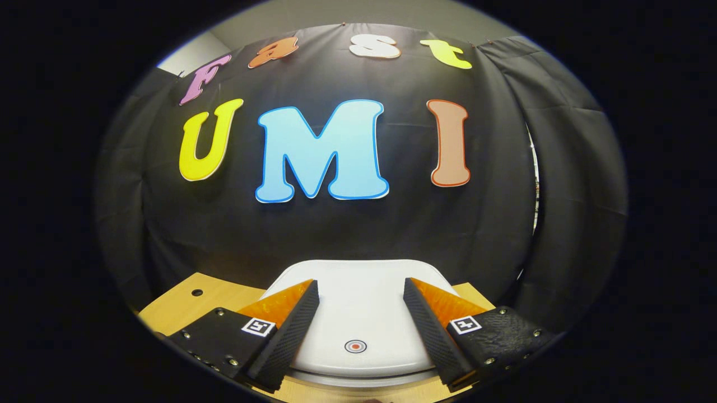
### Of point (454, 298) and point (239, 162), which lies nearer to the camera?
Point (454, 298)

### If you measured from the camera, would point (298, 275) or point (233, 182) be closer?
Point (298, 275)

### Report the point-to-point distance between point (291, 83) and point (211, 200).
47.0 cm

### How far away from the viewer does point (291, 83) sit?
37.3 cm

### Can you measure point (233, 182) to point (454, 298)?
54.9 cm

